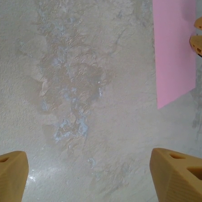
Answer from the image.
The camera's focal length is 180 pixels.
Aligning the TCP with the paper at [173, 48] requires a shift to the right.
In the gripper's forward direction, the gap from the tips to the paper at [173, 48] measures 25.8 cm.
